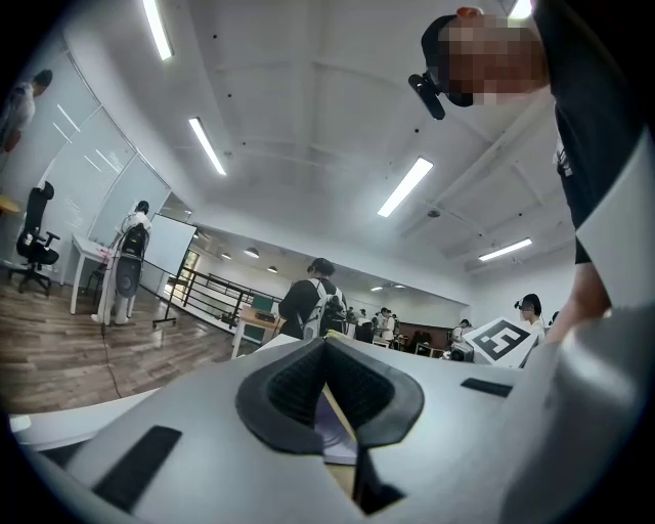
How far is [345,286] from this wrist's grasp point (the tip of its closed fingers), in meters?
5.461

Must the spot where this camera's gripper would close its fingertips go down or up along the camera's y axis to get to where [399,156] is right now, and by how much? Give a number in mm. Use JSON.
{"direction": "up", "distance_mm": 1852}

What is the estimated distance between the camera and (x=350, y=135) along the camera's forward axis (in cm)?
213.0

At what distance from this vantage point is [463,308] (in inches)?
152.16

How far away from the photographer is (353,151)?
2399mm

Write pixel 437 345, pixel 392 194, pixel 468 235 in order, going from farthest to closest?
pixel 437 345 → pixel 468 235 → pixel 392 194

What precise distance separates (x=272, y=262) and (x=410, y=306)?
18.083 feet

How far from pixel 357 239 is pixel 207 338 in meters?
3.659

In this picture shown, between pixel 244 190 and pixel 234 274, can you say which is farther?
pixel 234 274

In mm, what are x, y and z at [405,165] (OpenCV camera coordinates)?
(1430, -1705, 2281)

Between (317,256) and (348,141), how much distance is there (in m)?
2.339

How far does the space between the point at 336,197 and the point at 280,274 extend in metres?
3.288

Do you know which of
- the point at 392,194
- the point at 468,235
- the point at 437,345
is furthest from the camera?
the point at 437,345

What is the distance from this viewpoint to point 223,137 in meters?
2.366

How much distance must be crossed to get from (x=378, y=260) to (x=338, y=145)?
8.455 ft

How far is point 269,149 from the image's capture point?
2.700 metres

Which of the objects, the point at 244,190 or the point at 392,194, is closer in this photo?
the point at 392,194

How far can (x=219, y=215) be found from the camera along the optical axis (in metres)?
3.387

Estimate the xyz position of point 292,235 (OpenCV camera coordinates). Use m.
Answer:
(-0.736, -0.602, 3.481)

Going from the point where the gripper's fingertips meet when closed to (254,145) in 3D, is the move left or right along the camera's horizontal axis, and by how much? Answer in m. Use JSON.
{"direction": "left", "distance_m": 1.463}

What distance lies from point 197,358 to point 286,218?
3179 millimetres

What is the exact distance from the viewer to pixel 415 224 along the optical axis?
3.477 m

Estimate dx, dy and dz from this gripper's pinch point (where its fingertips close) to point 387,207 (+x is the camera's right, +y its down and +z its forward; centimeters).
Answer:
(98.8, -92.3, 216.7)

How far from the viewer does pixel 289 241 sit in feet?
11.301

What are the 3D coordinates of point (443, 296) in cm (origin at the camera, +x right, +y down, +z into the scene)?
(325.8, 93.6, 357.7)

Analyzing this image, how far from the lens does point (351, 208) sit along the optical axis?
3.818 m

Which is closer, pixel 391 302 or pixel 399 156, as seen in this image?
pixel 399 156
